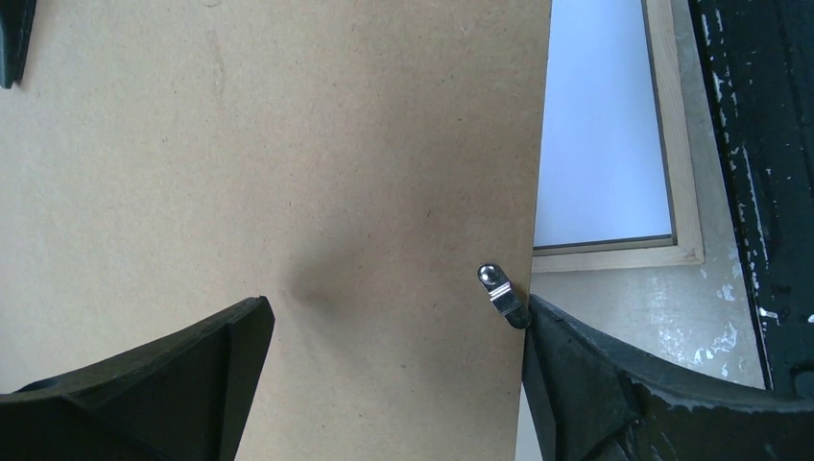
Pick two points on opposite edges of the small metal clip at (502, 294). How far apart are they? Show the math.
Real span ≈ 2.3 cm
Edges: (483, 264), (523, 328)
Apparent span = √((523 - 483)² + (328 - 264)²) = 75 px
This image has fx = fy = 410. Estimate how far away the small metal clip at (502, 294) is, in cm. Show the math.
Depth = focal length × real span / apparent span = 410 × 2.3 / 75 = 12.6 cm
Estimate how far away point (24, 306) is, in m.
0.230
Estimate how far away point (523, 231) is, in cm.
12.7
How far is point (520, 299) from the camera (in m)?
0.128
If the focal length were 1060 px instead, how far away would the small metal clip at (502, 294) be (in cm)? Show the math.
Depth = focal length × real span / apparent span = 1060 × 2.3 / 75 = 32.5 cm
